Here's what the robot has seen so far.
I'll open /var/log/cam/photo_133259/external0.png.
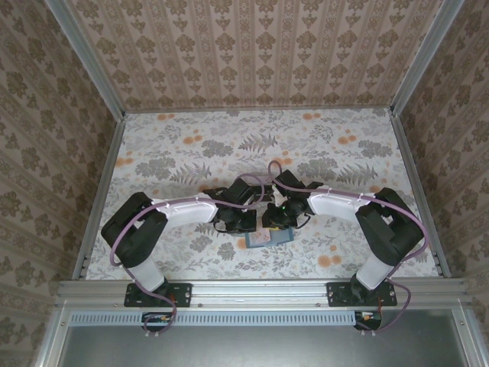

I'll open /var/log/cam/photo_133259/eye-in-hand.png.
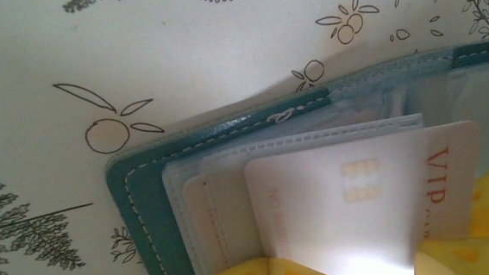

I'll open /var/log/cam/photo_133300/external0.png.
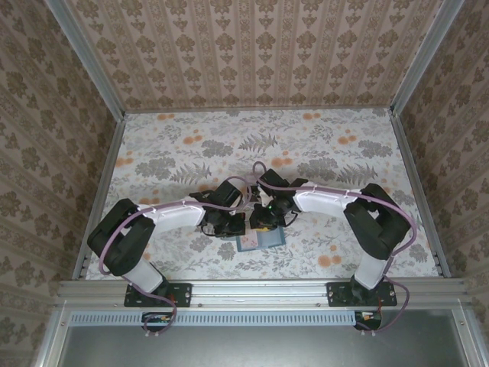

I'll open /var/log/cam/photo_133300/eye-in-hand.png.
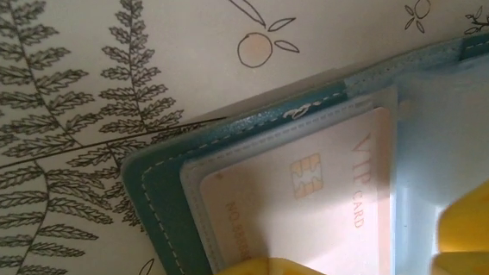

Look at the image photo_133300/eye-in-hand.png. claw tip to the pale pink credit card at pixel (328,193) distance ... 28 mm
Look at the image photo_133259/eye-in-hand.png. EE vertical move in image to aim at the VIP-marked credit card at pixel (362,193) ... up
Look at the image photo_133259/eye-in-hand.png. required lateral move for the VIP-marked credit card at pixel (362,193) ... right
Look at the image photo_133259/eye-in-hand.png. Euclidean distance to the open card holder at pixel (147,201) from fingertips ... 39 mm
